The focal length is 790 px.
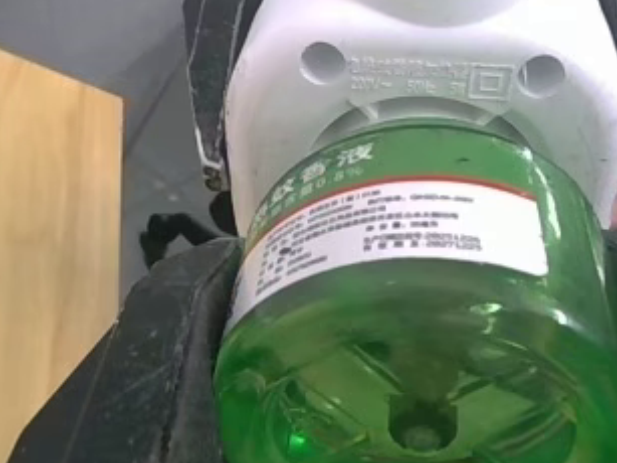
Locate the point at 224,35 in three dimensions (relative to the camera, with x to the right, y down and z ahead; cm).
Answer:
(-1.4, -3.3, 13.4)

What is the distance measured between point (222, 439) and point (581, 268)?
0.037m

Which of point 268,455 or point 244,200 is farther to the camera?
point 244,200

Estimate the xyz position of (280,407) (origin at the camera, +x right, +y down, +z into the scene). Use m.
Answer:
(-0.002, 0.016, 0.076)

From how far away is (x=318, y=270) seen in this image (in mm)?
70

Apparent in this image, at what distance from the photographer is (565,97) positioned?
0.292 ft

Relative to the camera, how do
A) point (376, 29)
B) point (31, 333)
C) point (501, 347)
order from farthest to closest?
point (31, 333), point (376, 29), point (501, 347)

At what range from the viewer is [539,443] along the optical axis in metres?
0.075

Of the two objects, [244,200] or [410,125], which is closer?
[410,125]

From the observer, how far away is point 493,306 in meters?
0.065

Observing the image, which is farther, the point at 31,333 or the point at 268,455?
the point at 31,333

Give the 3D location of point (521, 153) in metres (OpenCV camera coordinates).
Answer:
(0.022, -0.008, 0.080)

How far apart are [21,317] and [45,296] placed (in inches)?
0.83

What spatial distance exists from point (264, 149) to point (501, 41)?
1.27 inches

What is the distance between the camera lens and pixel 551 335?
0.216 ft

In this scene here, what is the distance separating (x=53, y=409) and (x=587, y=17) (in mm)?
71

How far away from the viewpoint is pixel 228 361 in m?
0.073

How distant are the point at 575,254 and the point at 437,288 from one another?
0.052ft

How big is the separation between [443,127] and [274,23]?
2.7 centimetres

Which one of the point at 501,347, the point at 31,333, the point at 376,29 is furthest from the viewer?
the point at 31,333

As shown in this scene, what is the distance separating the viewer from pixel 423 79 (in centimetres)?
9.1

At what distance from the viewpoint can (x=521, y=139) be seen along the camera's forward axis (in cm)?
9.3

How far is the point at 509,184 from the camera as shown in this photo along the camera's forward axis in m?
0.075
